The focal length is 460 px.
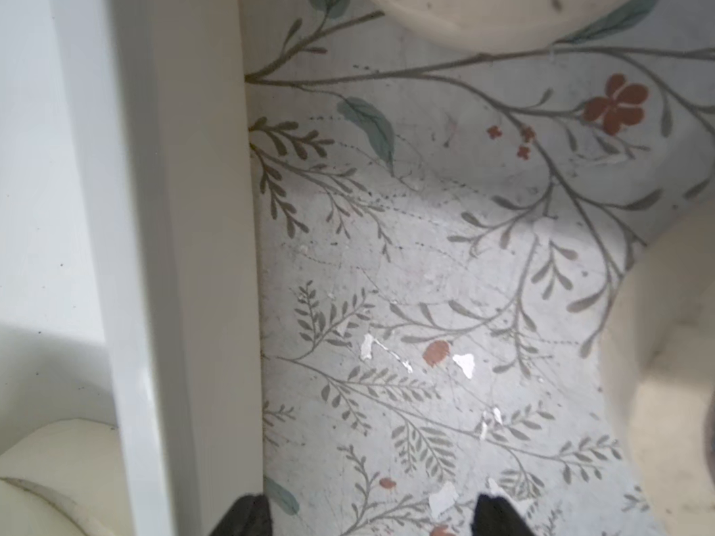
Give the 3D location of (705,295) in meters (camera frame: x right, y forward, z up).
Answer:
(0.085, 0.106, -0.006)

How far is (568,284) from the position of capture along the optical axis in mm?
146

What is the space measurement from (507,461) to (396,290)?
2.95 inches

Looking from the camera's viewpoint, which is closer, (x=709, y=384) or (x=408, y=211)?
(x=709, y=384)

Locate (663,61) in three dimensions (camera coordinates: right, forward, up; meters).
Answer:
(0.086, 0.122, 0.054)

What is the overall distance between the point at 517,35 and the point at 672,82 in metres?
0.056

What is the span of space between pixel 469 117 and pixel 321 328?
0.088m

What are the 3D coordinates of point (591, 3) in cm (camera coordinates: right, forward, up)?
(5.0, 9.4, 5.2)

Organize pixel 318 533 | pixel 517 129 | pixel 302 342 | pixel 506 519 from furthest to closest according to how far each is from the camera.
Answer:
pixel 318 533
pixel 302 342
pixel 517 129
pixel 506 519

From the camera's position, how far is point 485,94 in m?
0.136

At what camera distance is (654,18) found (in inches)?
4.73

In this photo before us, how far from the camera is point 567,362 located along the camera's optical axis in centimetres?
15.3

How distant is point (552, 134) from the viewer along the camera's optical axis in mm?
135

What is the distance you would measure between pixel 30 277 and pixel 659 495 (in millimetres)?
238

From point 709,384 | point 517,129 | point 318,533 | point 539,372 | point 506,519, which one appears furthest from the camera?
point 318,533

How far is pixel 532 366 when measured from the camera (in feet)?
0.515

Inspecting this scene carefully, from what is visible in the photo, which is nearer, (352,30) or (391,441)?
(352,30)

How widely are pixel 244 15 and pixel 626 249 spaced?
0.458 feet

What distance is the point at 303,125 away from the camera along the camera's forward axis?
15.3cm

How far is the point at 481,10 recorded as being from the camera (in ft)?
0.326

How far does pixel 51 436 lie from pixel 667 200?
25.3 centimetres

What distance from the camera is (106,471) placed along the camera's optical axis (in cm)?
18.9

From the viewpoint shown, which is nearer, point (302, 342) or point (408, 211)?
point (408, 211)
